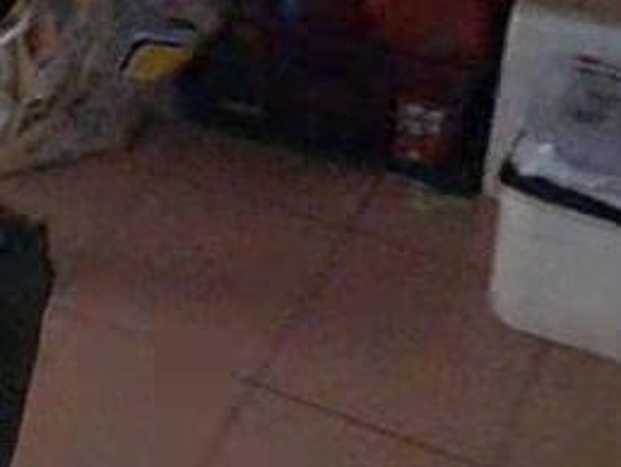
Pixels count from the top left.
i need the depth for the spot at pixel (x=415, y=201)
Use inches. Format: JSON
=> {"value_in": 49.8}
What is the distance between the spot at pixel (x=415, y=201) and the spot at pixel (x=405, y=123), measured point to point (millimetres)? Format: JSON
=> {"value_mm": 100}
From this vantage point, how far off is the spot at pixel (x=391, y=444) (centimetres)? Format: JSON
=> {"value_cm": 99.0}
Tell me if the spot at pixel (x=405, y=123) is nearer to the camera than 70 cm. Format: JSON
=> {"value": false}
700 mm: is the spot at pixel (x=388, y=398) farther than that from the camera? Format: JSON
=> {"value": true}
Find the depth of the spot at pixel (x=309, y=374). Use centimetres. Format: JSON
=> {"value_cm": 105.1}
